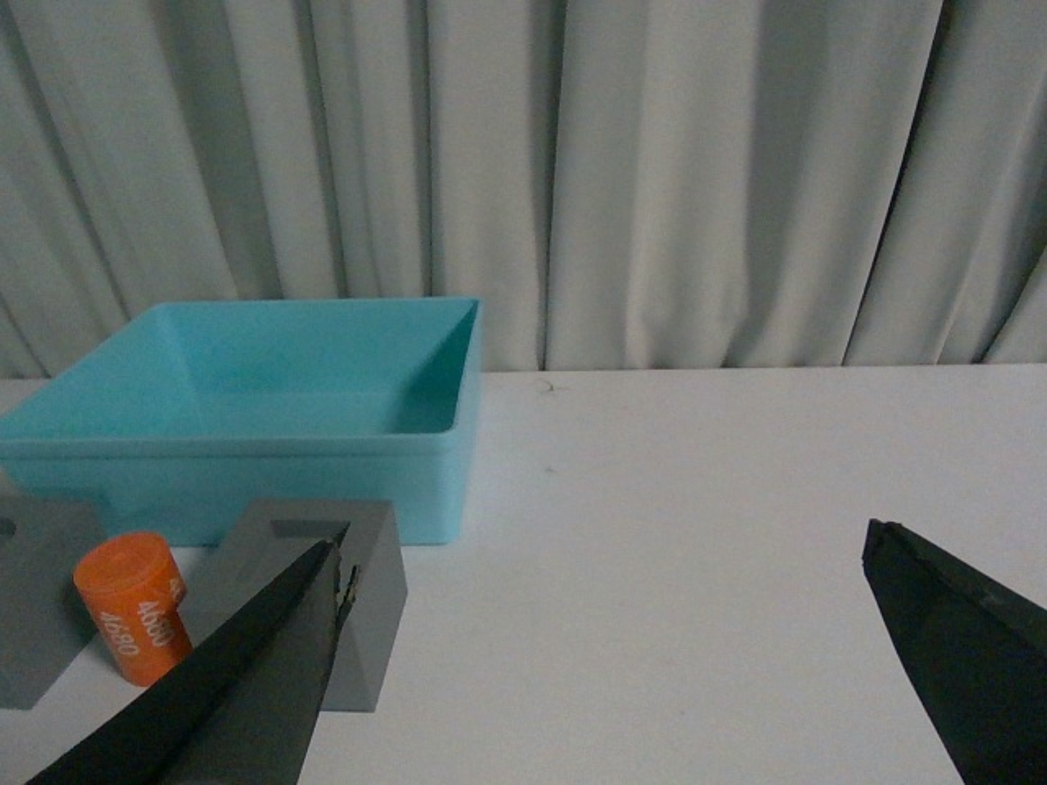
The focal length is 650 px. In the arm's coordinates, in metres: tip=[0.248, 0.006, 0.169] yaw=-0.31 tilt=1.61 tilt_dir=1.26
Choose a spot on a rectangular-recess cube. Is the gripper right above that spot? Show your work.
Rectangular-recess cube: pixel (370, 619)
Where the gripper would land: below the image
Error right in the image: about -0.098 m
Error up in the image: about 0.181 m
Image right, in the arm's axes = (cos(yaw), sin(yaw)) = (cos(-0.31), sin(-0.31)) = (0.952, -0.305)
Image up, in the arm's axes = (-sin(yaw), cos(yaw)) = (0.305, 0.952)
Move = error right * image right + error up * image up = -0.098 * (0.952, -0.305) + 0.181 * (0.305, 0.952) = (-0.038, 0.202) m
New position = tip + move = (0.248, 0.006) + (-0.038, 0.202) = (0.210, 0.208) m
Length of the move = sqrt((-0.038)^2 + 0.202^2) = 0.206 m
Lined up (within 0.02 m)? 0.206 >= 0.02, so no
